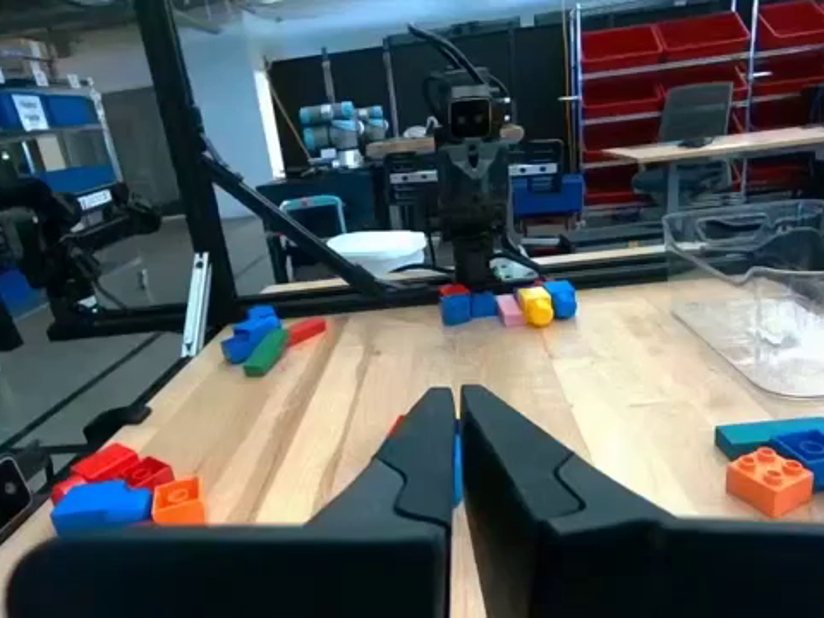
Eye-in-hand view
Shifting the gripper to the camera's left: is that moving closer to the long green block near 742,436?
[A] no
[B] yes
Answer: [A] no
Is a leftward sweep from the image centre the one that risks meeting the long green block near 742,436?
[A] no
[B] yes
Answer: [A] no
